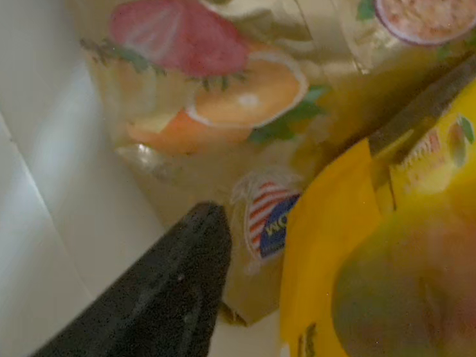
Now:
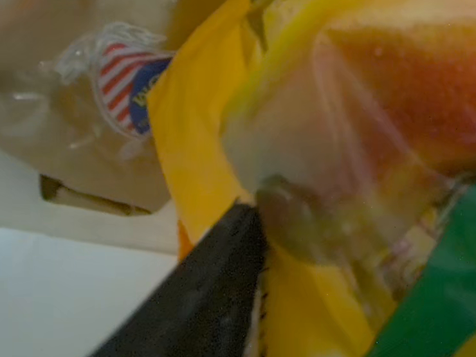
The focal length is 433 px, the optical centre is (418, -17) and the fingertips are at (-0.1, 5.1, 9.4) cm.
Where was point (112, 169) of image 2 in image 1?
[238, 282]
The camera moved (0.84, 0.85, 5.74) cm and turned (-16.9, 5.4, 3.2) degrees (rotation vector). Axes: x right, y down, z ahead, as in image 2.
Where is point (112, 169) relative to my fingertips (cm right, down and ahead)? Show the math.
Match in image 1: (238, 282)
Lens distortion: small
Corrected for the turn = (238, 282) rotated by (16.9, -5.4, -3.2) degrees = (230, 138)
Disparity in x = 230 - 112 = 118 px
Pixels from centre = 230 - 418 = -188 px
Depth = (focal length * move right - pixels from centre * move ahead) / disparity = (433 * 0.84 - (-188) * 5.74) / 118 = (363.72 - (-1079.12)) / 118 = 1442.84 / 118 = 12.2 cm
Right of the camera ~ -8.6 cm
Down from the camera ~ 4.9 cm
Offset = (right, down, depth) - fingertips = (-8.6, 4.9, 12.2) - (-0.1, 5.1, 9.4) = (-8.5, -0.2, 2.8) cm
Between the fingers? no
